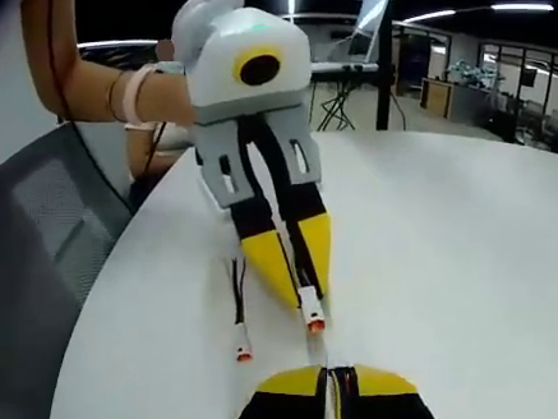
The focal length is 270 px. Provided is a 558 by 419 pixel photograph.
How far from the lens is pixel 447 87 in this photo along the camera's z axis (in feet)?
12.049

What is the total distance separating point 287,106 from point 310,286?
0.122m

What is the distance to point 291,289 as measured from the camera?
15.2 cm

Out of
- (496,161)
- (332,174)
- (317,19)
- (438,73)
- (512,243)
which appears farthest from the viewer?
(317,19)

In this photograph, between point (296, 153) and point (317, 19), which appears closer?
point (296, 153)

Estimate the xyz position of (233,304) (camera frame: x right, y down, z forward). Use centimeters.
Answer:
(-3.8, 7.2, 20.0)

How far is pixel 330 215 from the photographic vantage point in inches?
11.47

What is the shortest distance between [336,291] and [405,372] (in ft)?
0.273

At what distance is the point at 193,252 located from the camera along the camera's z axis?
0.262 m

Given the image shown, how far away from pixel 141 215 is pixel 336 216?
0.265 m

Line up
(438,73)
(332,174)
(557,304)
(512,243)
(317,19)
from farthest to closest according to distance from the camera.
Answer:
(317,19) → (438,73) → (332,174) → (512,243) → (557,304)

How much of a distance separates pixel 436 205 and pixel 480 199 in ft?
0.277

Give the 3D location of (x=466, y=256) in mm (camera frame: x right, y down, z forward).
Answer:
(179, 41, 211)

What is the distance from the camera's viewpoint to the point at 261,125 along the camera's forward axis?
18.5 centimetres

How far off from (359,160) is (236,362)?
0.363 metres

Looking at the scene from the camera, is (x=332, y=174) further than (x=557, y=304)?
Yes

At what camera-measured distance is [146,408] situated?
0.127 metres

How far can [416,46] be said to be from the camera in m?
4.630

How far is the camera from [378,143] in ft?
1.638

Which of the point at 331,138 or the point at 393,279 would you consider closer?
the point at 393,279

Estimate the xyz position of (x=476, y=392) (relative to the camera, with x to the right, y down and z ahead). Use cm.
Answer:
(11.8, 11.2, 10.3)

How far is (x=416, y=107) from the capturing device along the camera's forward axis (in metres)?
4.832

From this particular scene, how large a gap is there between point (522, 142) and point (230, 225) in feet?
16.187
